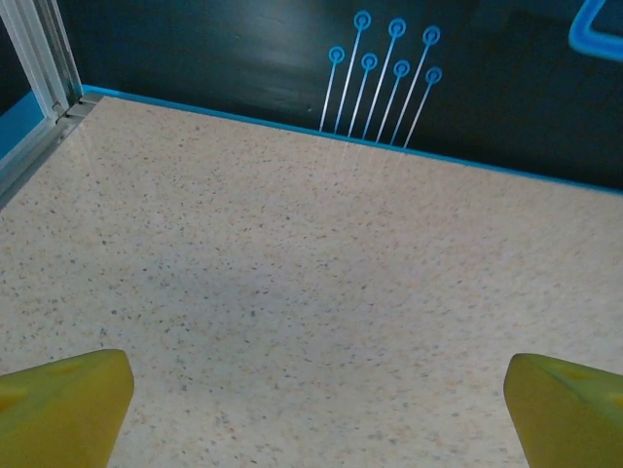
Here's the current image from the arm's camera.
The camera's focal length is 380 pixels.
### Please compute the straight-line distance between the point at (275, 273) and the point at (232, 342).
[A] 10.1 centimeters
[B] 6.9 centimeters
[B]

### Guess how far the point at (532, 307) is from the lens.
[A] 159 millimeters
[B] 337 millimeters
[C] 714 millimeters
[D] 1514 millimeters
[B]

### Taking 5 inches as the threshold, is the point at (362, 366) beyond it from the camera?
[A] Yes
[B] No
[A]

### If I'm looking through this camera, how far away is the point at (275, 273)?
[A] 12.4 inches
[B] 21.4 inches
[A]

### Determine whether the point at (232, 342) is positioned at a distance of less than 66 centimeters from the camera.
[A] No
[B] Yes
[B]

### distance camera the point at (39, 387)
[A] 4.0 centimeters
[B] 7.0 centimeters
[B]

